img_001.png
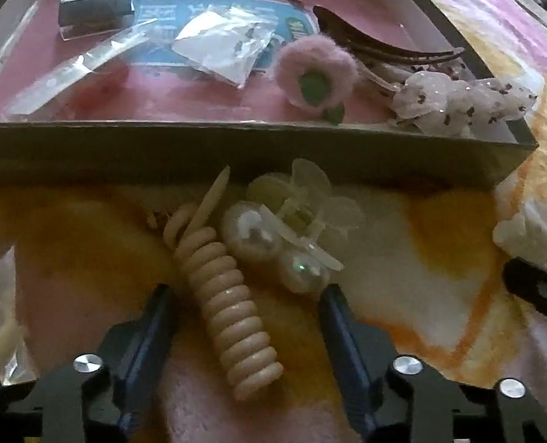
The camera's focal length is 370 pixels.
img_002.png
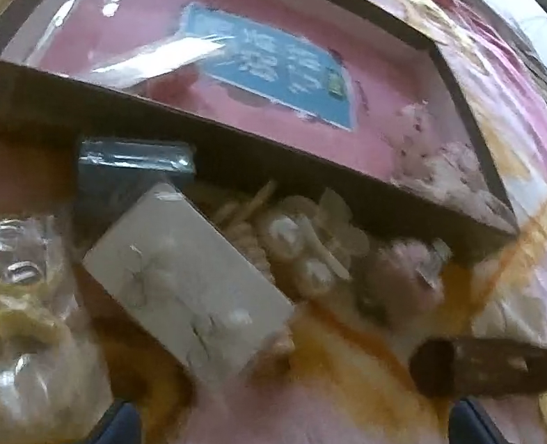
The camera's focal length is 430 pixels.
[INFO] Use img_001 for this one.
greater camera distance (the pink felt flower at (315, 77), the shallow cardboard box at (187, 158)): The pink felt flower.
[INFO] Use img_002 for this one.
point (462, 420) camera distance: 9 centimetres.
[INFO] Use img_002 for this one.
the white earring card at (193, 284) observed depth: 13 centimetres.
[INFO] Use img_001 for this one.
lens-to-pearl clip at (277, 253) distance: 12 centimetres.
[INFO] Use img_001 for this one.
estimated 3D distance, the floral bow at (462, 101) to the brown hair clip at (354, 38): 8 centimetres.
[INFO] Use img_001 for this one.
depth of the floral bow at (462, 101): 14 centimetres.
